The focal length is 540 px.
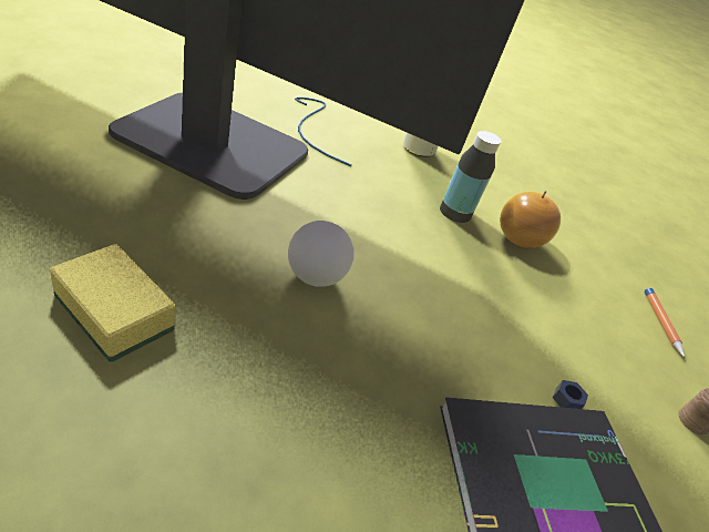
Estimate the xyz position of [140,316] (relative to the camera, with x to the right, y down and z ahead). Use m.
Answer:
(-0.173, 0.041, 0.427)

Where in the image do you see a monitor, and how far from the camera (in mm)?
[326, 54], 574 mm

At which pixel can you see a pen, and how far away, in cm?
(664, 319), 64.0 cm

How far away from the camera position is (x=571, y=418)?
48.5cm

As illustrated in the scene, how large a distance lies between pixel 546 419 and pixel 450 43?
35.8cm

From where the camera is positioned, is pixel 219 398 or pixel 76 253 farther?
pixel 76 253

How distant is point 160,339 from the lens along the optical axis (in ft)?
1.498

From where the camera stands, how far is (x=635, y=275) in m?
0.714

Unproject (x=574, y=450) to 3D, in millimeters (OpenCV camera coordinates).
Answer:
(185, 156, 459)

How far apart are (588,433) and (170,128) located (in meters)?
0.594

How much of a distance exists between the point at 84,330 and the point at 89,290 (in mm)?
35

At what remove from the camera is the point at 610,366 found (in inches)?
22.47

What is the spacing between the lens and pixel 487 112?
1.015 metres

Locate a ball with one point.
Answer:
(320,253)

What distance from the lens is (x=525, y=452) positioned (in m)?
0.445

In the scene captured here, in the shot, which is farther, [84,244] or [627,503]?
[84,244]

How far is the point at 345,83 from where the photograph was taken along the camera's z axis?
582 mm

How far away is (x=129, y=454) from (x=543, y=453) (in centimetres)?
32.5

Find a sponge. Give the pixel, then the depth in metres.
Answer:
(113,300), 0.432 metres

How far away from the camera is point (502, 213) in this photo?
0.686 metres
